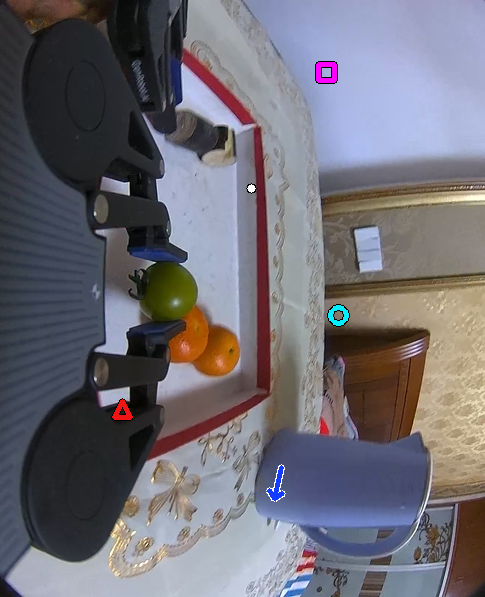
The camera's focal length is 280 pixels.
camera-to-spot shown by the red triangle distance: 0.075 meters
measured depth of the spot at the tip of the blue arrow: 0.291 meters
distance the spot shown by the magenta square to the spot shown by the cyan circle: 1.000 meters
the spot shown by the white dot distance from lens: 0.296 meters
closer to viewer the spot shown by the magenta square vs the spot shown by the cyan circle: The spot shown by the magenta square
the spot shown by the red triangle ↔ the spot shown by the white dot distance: 0.272 meters
